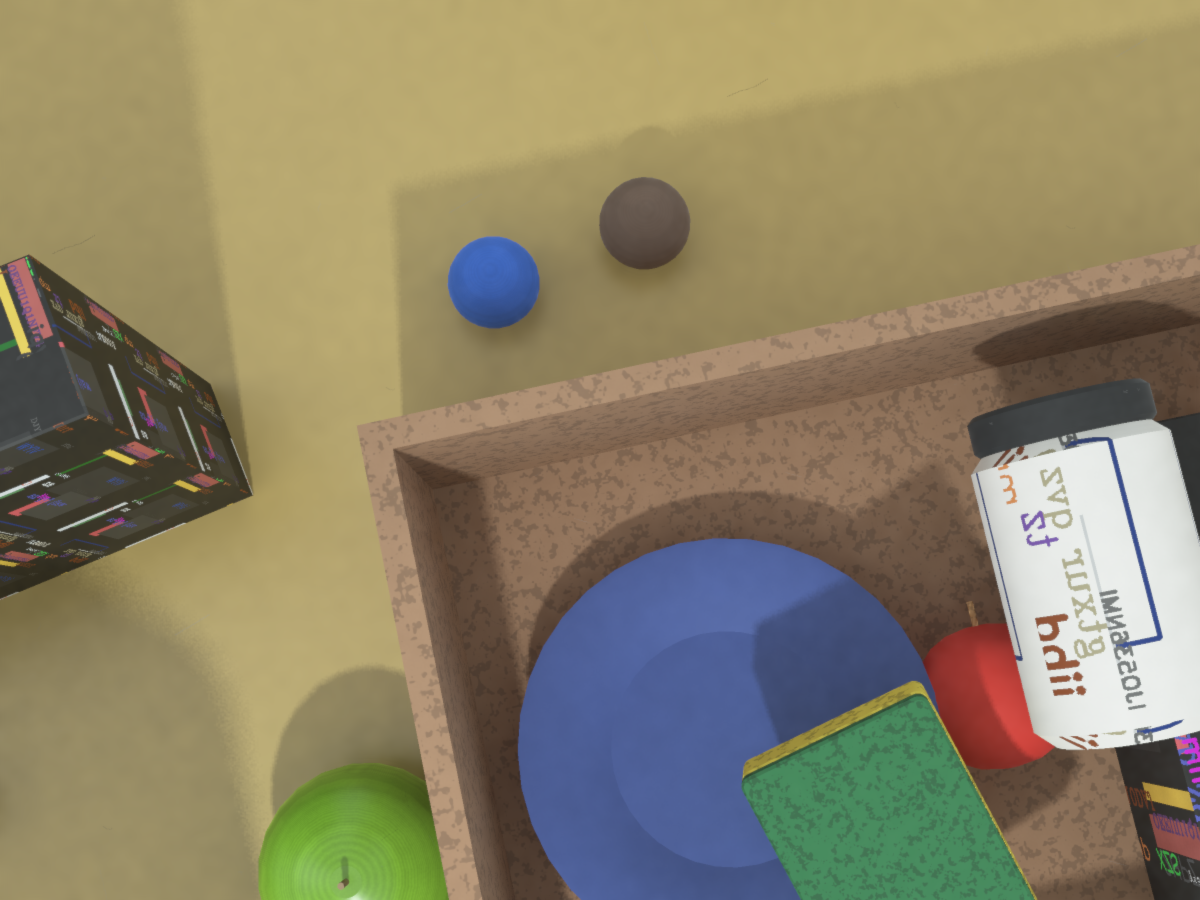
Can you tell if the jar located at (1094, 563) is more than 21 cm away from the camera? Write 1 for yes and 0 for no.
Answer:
1
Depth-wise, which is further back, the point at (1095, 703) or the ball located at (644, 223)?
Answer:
The ball located at (644, 223)
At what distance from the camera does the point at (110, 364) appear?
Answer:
47.2 cm
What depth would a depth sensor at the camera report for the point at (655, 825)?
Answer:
56.0 cm
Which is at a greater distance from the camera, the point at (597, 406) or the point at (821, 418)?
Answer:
The point at (821, 418)
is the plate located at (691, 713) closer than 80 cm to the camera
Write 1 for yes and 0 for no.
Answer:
1
